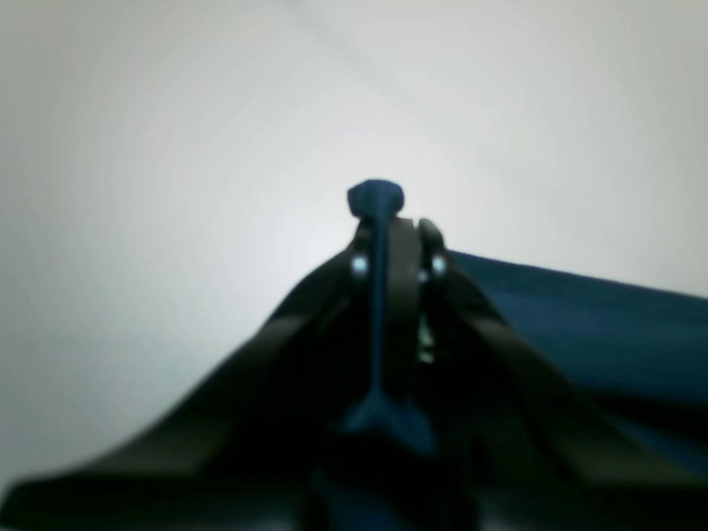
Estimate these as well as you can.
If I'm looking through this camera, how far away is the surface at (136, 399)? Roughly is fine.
17 cm.
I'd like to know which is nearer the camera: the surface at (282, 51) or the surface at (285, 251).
The surface at (285, 251).
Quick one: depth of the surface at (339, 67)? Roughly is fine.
24 cm.
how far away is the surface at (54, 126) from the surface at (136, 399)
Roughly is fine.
15 cm.
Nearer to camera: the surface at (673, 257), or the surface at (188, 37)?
The surface at (673, 257).
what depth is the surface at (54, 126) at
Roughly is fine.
21 cm.
